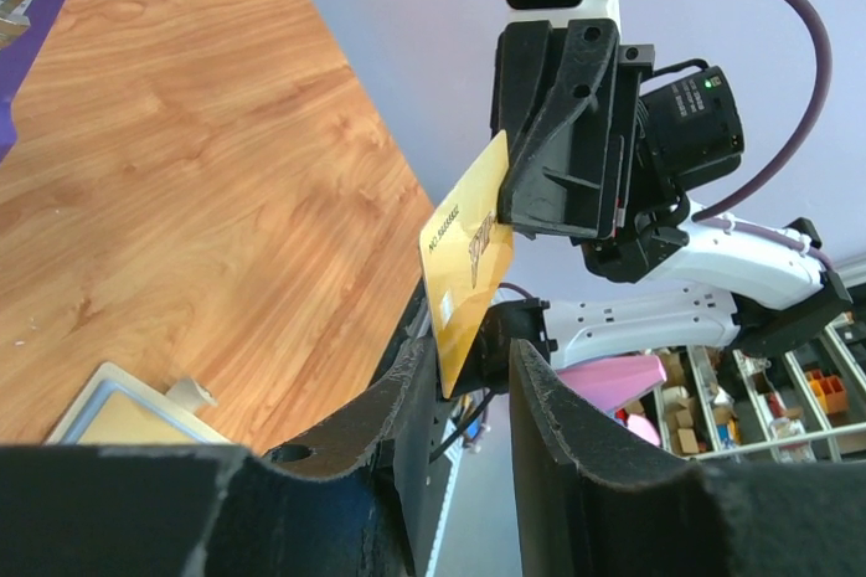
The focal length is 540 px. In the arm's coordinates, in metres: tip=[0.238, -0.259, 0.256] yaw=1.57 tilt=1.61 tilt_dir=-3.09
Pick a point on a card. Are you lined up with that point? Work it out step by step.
Card: pixel (465, 242)
Where the gripper would land if lowered vertically: (17, 516)
Error right in the picture ~ -0.005 m, ignoring height (the point only appears right of the landing spot because of the viewpoint)
Error up in the picture ~ 0.039 m
Picture right, in the arm's axes = (cos(yaw), sin(yaw)) = (cos(1.57), sin(1.57)) = (0.001, 1.000)
Picture up, in the arm's axes = (-sin(yaw), cos(yaw)) = (-1.000, 0.001)
Move = error right * picture right + error up * picture up = -0.005 * (0.001, 1.000) + 0.039 * (-1.000, 0.001) = (-0.039, -0.005) m
New position = tip + move = (0.238, -0.259) + (-0.039, -0.005) = (0.199, -0.264) m
Length of the move = sqrt((-0.039)**2 + (-0.005)**2) = 0.039 m
Lined up (within 0.02 m)? 0.039 >= 0.02, so no
